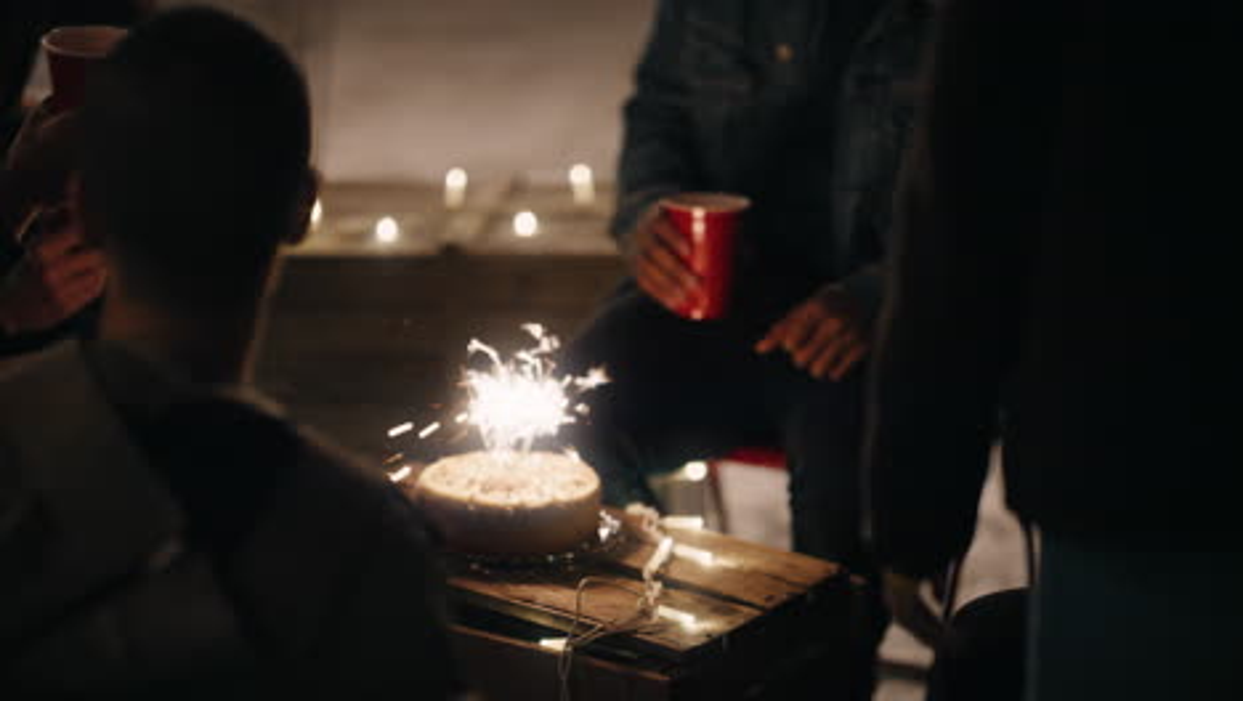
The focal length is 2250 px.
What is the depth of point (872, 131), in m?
2.548
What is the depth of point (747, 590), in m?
2.054
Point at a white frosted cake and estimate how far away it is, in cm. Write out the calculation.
Location: (511, 503)
Endpoints: (415, 497), (598, 508)
Apparent size = √((598 − 415)² + (508 − 497)²) = 183 px
Physical size ≈ 17.0 cm
Distance = focal length × physical size ÷ apparent size = 2250 × 17.0 ÷ 183 = 209.0 cm
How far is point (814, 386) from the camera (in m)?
2.489
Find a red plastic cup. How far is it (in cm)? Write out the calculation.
Location: (707, 245)
Endpoints: (707, 192), (710, 317)
Apparent size = √((710 − 707)² + (317 − 192)²) = 125 px
Physical size ≈ 12.8 cm
Distance = focal length × physical size ÷ apparent size = 2250 × 12.8 ÷ 125 = 230.4 cm
